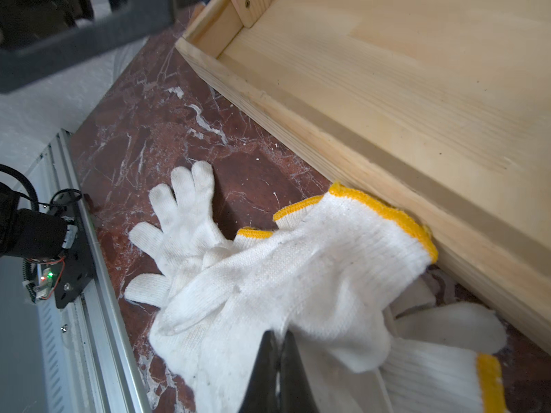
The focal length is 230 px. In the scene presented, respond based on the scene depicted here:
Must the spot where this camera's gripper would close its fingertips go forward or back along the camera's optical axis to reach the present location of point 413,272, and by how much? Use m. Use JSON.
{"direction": "forward", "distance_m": 0.024}

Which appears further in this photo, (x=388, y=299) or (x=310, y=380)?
(x=388, y=299)

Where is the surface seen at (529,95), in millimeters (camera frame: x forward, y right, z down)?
(168, 185, -75)

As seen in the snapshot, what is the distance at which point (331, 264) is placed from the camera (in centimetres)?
11.8

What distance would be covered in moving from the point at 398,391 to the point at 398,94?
0.691 ft

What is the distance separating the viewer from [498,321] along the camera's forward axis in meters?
0.136

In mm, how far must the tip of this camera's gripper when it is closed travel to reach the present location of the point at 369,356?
39

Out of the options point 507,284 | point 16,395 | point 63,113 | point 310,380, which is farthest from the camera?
point 63,113

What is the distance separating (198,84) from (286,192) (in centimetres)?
24.4

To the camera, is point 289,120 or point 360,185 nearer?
point 360,185

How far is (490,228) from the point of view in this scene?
15.4 cm

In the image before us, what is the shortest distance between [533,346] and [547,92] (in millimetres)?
160

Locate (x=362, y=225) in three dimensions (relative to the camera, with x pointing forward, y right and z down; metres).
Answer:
(0.137, 0.051, 0.011)

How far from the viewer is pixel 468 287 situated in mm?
143

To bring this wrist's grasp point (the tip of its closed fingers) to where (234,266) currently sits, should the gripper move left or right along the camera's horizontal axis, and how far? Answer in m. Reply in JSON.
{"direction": "left", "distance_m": 0.029}

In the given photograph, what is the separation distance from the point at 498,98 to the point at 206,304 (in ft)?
0.836

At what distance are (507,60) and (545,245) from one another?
136 millimetres

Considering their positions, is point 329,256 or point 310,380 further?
point 329,256

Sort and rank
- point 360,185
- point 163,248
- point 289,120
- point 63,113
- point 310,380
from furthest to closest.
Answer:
point 63,113, point 163,248, point 289,120, point 360,185, point 310,380

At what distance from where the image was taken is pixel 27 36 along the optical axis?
0.296 ft

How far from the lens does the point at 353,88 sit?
23.3cm

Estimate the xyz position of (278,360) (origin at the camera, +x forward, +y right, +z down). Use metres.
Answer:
(0.078, 0.001, 0.049)

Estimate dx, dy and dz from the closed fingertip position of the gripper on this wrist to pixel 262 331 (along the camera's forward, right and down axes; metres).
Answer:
(0.001, -0.006, -0.003)

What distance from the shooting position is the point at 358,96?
22.8 cm

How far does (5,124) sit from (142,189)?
1.352 ft

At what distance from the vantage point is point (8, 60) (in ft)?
0.283

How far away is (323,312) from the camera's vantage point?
0.320 feet
